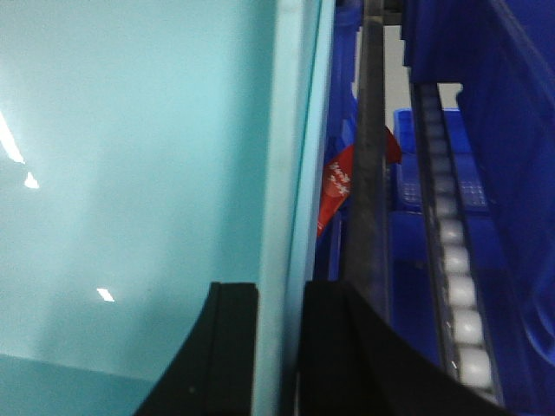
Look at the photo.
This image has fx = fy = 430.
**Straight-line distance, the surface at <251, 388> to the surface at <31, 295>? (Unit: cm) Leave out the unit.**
17.9

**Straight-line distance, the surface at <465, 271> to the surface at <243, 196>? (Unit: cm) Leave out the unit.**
29.1

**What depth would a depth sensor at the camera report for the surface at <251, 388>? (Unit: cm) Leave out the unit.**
7.4

